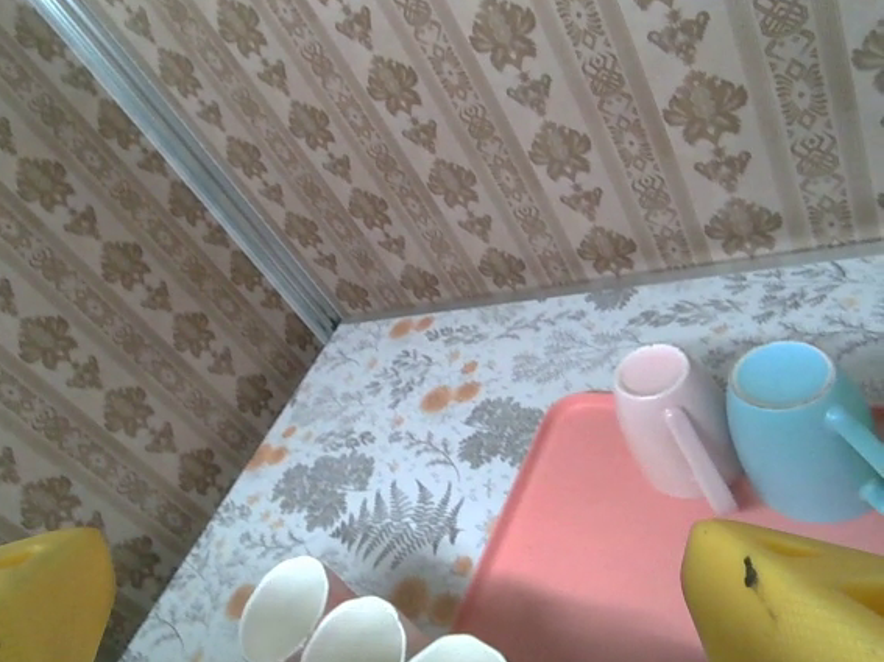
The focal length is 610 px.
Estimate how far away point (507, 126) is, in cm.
64.1
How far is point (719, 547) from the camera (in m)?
0.084
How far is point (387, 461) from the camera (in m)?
0.680
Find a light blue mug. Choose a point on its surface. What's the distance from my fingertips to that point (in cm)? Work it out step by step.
Where the fingertips would meet: pixel (397, 553), depth ≈ 9.3 cm
Light blue mug: pixel (809, 450), depth ≈ 35.9 cm
Ahead = object depth − fingertip depth = 35.9 − 9.3 = 26.6 cm
Right of the fingertips ≈ 25.0 cm
Down from the fingertips ≈ 4.1 cm
Total distance = √(ahead² + right² + down²) = √(26.6² + 25.0² + 4.1²) = 36.7 cm
